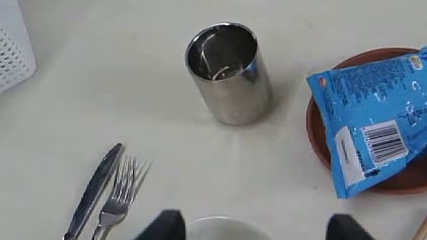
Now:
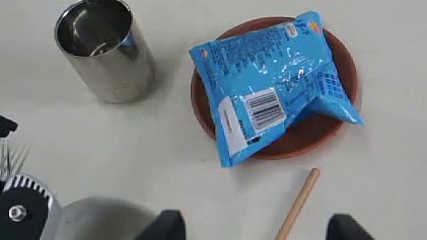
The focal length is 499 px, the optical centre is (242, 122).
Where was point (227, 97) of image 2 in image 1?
[345, 127]
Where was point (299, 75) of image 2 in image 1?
[423, 109]
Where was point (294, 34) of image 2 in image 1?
[419, 67]
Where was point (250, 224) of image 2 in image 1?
out of view
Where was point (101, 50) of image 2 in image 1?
[224, 73]
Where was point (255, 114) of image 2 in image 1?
[373, 147]
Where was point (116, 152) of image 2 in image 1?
[230, 172]
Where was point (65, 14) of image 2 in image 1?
[196, 39]
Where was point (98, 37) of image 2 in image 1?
[223, 61]
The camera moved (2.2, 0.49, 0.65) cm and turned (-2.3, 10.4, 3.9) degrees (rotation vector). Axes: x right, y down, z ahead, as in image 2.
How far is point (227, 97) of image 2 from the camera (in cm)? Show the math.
Match in image 1: (345, 127)
Lens distortion: small
Without the rotation = (345, 127) rotated by (2.3, -10.4, -3.9) degrees = (253, 103)
Shift in x = 253 - 227 = 26 px
Pixels from centre = 253 - 242 = 11 px
Depth = (focal length × move right - pixels from centre × move ahead) / shift = (499 × 2.2 - 11 × 0.65) / 26 = (1097.8 - 7.15) / 26 = 1090.65 / 26 = 41.9 cm
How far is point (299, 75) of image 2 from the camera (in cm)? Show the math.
Match in image 1: (423, 109)
Lens distortion: small
Without the rotation = (423, 109) rotated by (2.3, -10.4, -3.9) degrees = (324, 81)
Shift in x = 324 - 299 = 25 px
Pixels from centre = 324 - 242 = 82 px
Depth = (focal length × move right - pixels from centre × move ahead) / shift = (499 × 2.2 - 82 × 0.65) / 25 = (1097.8 - 53.3) / 25 = 1044.5 / 25 = 41.8 cm
